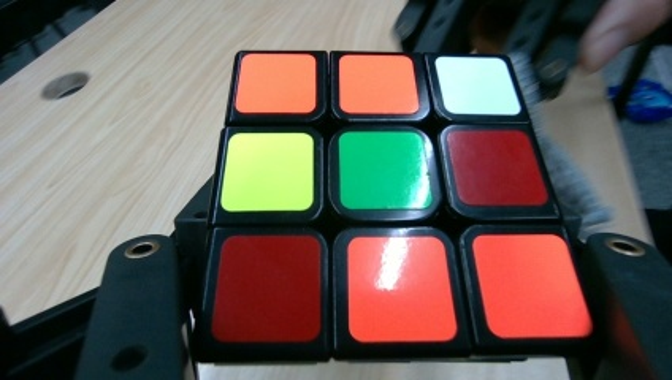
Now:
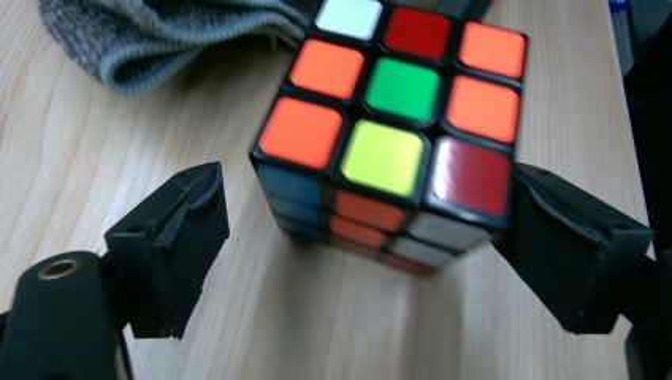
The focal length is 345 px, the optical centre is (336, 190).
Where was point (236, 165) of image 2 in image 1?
hidden
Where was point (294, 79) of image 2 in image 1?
moved
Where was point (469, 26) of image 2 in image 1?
moved
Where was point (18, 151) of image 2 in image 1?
hidden
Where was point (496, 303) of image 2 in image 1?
out of view
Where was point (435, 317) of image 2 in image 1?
out of view
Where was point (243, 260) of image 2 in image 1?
hidden
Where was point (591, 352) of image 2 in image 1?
out of view
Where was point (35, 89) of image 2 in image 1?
hidden
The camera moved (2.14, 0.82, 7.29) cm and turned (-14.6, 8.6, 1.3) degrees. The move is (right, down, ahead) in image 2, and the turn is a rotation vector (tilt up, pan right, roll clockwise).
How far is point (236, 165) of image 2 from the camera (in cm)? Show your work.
Same point in image 1: hidden, so can't triangulate
Depth ≈ 13.5 cm
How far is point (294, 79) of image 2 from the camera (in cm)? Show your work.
Same point in image 1: it moved, so can't triangulate
Depth ≈ 7.8 cm
